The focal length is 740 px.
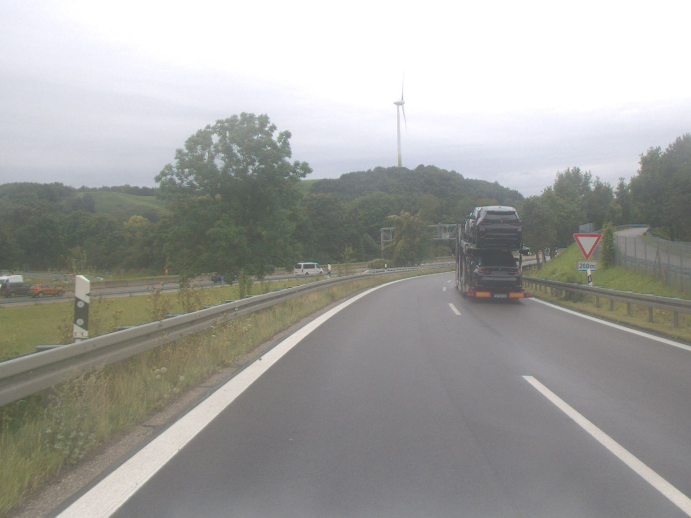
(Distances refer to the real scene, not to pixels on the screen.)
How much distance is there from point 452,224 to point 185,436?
2732 cm

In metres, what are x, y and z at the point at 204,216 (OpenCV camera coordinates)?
(-10.21, -2.91, 54.44)

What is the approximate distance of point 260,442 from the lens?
6.31m

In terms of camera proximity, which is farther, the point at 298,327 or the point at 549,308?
the point at 549,308

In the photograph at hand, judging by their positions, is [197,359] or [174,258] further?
[174,258]

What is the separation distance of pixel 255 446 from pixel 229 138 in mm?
45442

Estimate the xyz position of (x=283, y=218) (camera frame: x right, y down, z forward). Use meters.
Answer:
(-4.29, -2.71, 51.97)

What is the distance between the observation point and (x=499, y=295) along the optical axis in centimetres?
2928

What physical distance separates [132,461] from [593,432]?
4.11 meters

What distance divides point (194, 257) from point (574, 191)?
114 feet

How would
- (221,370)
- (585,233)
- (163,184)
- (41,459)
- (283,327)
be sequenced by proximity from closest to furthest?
(41,459), (221,370), (283,327), (585,233), (163,184)

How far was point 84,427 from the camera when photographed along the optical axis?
18.0 feet

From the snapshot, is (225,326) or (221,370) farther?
(225,326)

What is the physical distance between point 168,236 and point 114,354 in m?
45.2

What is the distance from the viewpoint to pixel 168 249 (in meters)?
51.5

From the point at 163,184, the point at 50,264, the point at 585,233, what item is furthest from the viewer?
the point at 163,184

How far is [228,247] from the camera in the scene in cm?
5022

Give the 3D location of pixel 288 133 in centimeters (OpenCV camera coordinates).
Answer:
(-402, -848, 5282)

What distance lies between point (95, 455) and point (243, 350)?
242 inches

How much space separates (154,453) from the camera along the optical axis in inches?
235

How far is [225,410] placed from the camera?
7.68m

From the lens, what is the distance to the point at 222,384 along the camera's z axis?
920 centimetres

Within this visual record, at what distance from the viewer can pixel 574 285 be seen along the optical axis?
1174 inches
